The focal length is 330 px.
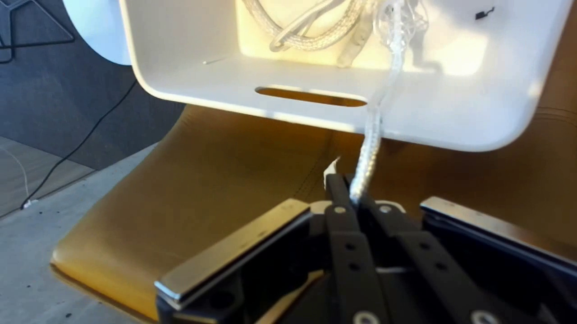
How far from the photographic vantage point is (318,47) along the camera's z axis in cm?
35.8

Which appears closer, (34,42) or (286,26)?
(286,26)

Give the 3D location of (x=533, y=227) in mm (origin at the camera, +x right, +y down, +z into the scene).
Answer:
(170, 45, 228)

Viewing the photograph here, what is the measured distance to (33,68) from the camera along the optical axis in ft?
5.411

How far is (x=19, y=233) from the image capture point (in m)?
0.472

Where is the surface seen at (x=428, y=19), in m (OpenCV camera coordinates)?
(0.132, -0.136, 0.313)

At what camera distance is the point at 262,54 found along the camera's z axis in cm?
39.5

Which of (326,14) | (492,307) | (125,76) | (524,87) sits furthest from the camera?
(125,76)

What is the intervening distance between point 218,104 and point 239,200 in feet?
0.287

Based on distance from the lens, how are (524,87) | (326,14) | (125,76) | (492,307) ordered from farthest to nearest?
(125,76)
(326,14)
(524,87)
(492,307)

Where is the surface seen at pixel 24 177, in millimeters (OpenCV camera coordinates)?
(-1314, 72, 1648)

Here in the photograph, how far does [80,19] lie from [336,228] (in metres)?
1.700

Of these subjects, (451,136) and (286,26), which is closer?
(451,136)

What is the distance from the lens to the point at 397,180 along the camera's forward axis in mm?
295

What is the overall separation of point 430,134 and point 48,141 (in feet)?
6.996

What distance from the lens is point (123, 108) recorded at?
1.508 metres

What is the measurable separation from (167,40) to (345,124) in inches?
7.69

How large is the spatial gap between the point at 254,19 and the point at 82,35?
1416mm

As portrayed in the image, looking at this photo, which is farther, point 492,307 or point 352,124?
point 352,124

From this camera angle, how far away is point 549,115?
287 millimetres

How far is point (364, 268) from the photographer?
88mm

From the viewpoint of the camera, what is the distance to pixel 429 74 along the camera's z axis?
1.079 feet

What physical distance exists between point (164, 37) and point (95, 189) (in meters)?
0.366
